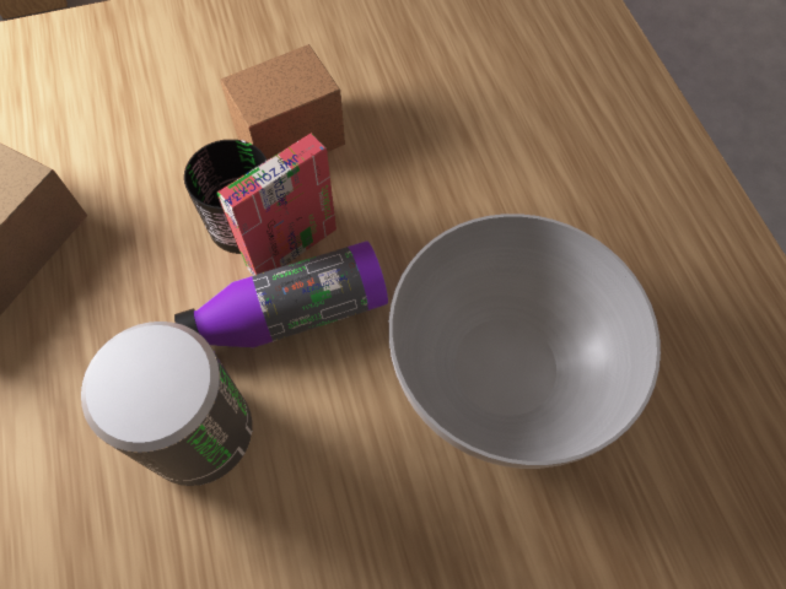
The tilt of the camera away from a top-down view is 26°.
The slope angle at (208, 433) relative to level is 90°.
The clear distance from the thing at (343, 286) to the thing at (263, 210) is 1 cm.
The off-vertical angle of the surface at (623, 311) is 20°.
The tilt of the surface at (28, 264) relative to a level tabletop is 90°.
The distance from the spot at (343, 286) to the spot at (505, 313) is 12 cm.
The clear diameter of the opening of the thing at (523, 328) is 16 cm.
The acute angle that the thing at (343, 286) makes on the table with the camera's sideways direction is 20°.
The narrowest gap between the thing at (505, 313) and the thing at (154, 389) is 10 cm.
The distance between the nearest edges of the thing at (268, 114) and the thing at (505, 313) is 15 cm.
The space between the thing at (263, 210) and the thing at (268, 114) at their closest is 5 cm.
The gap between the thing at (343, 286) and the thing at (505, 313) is 2 cm.
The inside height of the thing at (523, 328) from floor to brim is 7 cm.
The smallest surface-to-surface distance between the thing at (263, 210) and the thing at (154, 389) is 8 cm.
